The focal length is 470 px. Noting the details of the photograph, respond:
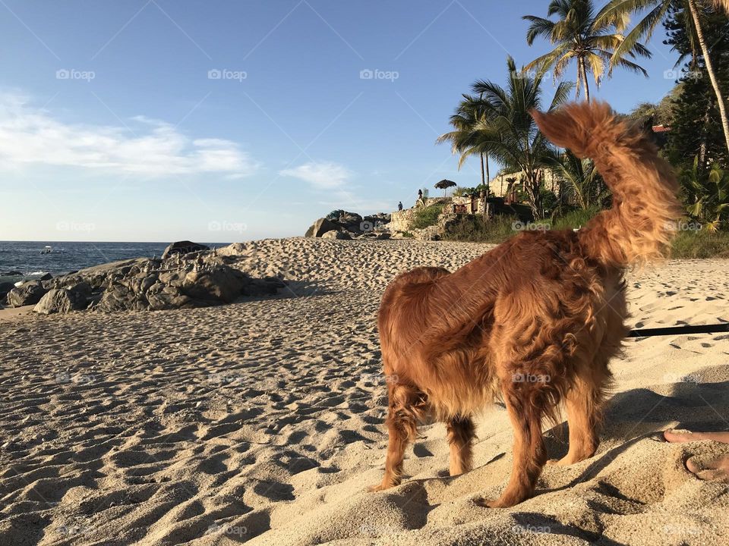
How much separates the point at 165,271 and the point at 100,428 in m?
12.4

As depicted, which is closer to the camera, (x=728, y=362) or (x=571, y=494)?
(x=571, y=494)

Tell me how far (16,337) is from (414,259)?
1433 cm

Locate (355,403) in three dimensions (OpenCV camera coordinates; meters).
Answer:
(-0.10, 1.44, 5.13)

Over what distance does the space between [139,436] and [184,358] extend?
3491mm

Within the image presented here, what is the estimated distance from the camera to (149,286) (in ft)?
49.7

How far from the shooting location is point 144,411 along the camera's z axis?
5.11 m

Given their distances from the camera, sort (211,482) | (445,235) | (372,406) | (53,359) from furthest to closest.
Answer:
1. (445,235)
2. (53,359)
3. (372,406)
4. (211,482)

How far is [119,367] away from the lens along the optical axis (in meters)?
7.20

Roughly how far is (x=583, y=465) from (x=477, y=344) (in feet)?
2.77

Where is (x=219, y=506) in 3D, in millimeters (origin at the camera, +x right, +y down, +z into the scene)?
(-909, 1460, 2924)

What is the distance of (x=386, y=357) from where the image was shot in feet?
8.65

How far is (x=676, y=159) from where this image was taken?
21875mm

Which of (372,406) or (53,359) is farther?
(53,359)

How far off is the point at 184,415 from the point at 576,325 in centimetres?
427

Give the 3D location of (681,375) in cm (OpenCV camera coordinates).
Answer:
(253, 82, 374)

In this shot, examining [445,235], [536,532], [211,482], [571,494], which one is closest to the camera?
[536,532]

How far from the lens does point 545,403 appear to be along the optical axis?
2035 millimetres

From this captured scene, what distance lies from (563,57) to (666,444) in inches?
1209

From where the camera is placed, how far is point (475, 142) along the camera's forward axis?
24.8 meters

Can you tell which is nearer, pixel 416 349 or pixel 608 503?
pixel 608 503

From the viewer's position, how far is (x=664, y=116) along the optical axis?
3816cm

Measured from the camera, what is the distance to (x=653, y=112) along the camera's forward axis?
3744 cm
